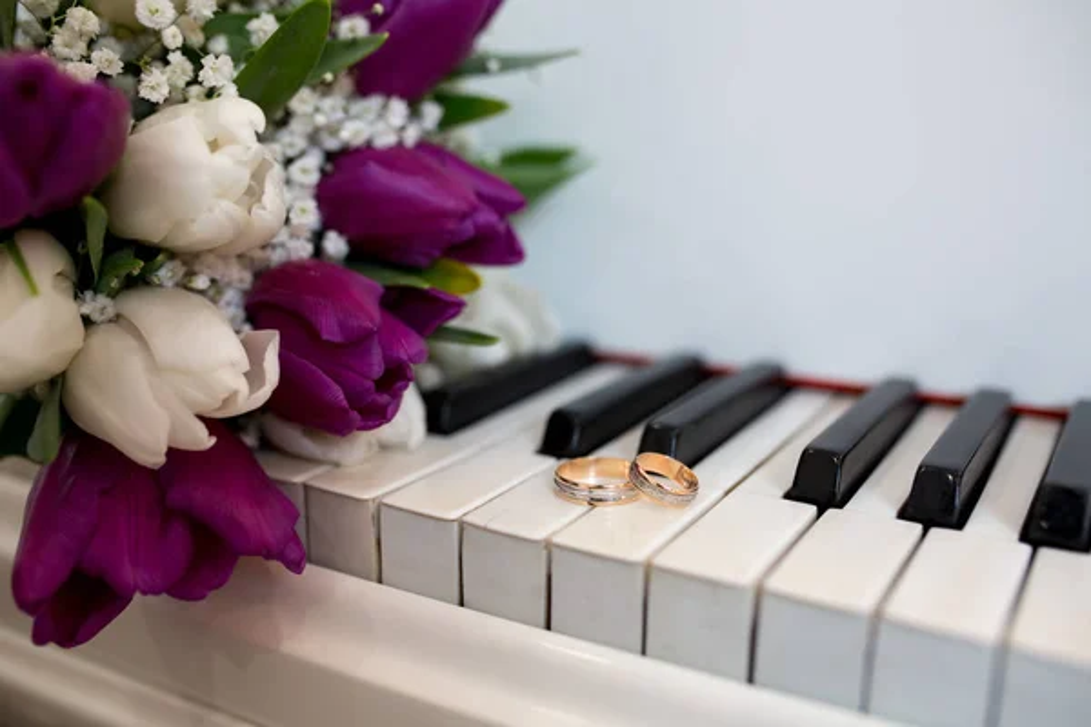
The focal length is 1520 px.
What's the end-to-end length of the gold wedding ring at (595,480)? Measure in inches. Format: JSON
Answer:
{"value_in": 0.9}
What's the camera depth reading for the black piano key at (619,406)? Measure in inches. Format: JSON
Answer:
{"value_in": 17.6}
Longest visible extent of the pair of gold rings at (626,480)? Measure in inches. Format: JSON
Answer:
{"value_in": 1.4}
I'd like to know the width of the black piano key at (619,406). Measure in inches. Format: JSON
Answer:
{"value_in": 0.5}
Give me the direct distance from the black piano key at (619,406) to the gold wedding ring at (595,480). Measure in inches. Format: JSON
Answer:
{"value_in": 1.8}
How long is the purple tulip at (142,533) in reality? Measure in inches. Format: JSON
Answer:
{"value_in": 2.6}
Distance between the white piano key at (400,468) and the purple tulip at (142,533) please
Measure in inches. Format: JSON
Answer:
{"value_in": 3.0}
